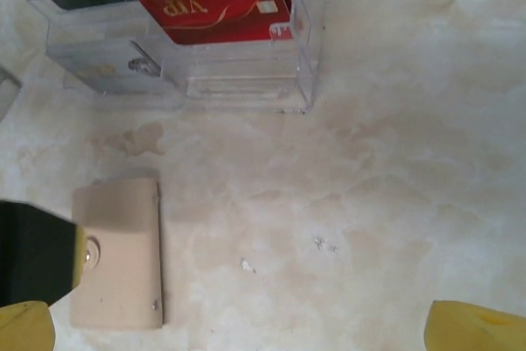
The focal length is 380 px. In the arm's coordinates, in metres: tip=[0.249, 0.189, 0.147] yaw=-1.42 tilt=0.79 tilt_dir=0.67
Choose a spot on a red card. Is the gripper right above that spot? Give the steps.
Red card: pixel (219, 7)
Spot straight below the gripper: (349, 284)
Error right in the image ~ -0.050 m
Error up in the image ~ 0.155 m
Image right, in the arm's axes = (cos(yaw), sin(yaw)) = (cos(-1.42), sin(-1.42)) = (0.150, -0.989)
Image up, in the arm's axes = (-sin(yaw), cos(yaw)) = (0.989, 0.150)
Move = error right * image right + error up * image up = -0.050 * (0.150, -0.989) + 0.155 * (0.989, 0.150) = (0.146, 0.073) m
New position = tip + move = (0.249, 0.189) + (0.146, 0.073) = (0.395, 0.262) m
Length of the move = sqrt(0.146**2 + 0.073**2) = 0.163 m
Lined up (within 0.02 m)? 0.163 >= 0.02, so no
